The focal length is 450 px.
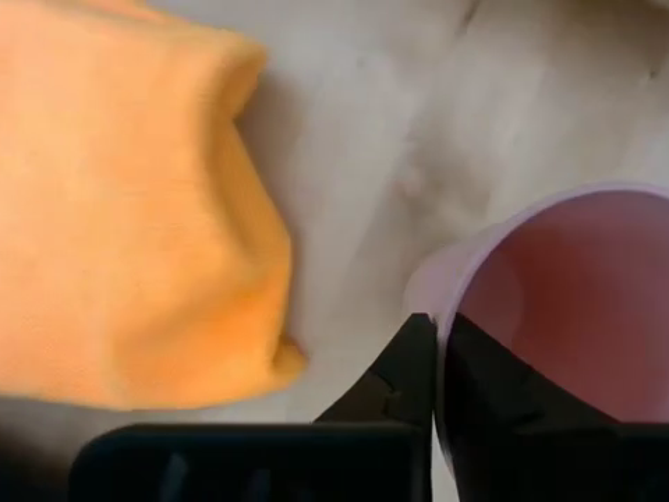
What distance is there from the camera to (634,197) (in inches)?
3.60

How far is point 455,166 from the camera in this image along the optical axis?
7.68 inches

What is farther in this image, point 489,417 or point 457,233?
point 457,233

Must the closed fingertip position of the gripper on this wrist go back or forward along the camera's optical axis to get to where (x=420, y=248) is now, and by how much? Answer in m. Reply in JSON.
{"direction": "forward", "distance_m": 0.089}

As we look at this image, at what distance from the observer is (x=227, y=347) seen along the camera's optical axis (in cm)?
17.7

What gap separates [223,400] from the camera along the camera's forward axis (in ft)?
0.60

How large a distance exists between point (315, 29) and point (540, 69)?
10.1 cm

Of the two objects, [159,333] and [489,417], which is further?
[159,333]

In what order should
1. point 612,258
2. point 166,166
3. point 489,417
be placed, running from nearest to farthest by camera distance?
1. point 489,417
2. point 612,258
3. point 166,166

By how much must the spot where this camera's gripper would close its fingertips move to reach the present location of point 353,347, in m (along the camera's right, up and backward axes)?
(-0.013, -0.023, -0.093)

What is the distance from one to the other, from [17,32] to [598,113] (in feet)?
0.77

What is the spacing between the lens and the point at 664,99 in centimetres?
18.4

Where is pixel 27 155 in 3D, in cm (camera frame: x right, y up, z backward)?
(-11.8, 3.7, -18.7)

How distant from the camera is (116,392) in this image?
0.19 metres

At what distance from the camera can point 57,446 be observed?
21.0cm

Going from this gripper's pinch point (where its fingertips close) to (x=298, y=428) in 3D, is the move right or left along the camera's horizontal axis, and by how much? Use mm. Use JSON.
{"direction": "left", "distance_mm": 24}

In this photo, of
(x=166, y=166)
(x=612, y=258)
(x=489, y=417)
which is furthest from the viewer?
(x=166, y=166)

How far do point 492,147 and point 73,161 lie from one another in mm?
166

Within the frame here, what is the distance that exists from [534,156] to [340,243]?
0.308ft

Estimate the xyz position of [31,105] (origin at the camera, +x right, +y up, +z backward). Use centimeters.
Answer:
(-11.2, 5.4, -18.0)

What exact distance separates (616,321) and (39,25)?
8.78 inches

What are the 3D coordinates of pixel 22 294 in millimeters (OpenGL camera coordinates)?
(-129, -18, -201)

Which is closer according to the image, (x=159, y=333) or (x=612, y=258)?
(x=612, y=258)

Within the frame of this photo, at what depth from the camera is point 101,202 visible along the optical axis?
16.9 cm

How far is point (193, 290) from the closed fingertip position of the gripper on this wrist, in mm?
88

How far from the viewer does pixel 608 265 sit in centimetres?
12.4

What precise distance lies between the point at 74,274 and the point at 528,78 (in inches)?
8.09
